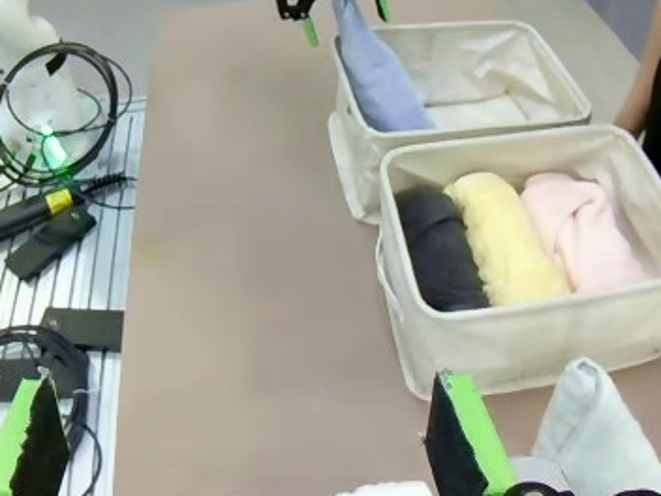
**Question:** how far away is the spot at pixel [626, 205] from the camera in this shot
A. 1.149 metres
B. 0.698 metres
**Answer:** B

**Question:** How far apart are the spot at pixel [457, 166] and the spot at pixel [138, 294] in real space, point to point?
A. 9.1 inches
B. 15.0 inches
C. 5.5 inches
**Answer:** B

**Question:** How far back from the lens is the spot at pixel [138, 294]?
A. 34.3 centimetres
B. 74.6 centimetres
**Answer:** B

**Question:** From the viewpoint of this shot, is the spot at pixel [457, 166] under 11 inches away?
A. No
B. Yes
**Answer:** A

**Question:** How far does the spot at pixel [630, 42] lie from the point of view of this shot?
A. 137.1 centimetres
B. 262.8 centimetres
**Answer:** B

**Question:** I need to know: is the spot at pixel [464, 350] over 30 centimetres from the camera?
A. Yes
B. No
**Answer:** A

